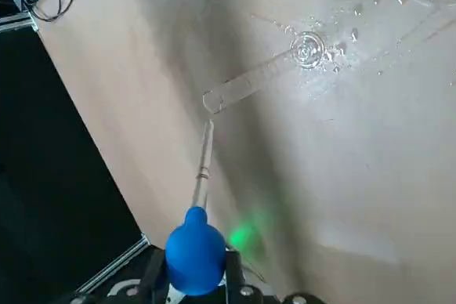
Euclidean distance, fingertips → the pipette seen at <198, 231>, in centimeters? ~2 cm
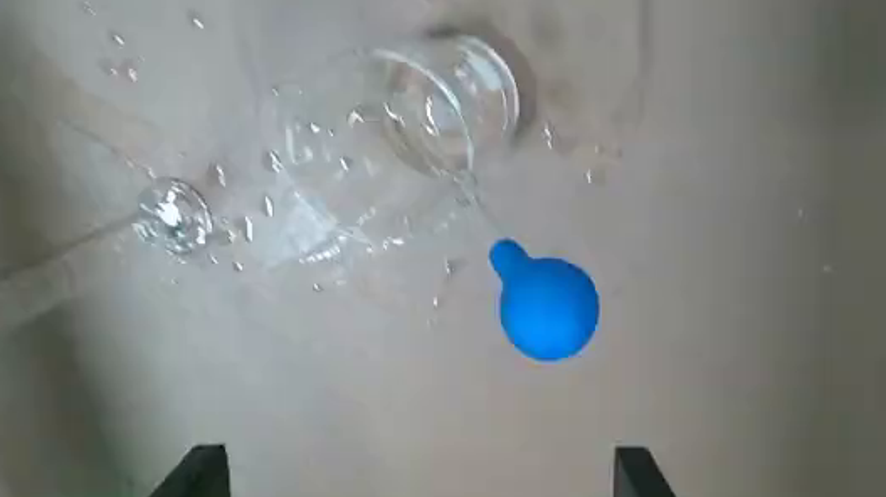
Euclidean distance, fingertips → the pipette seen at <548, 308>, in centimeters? ~7 cm
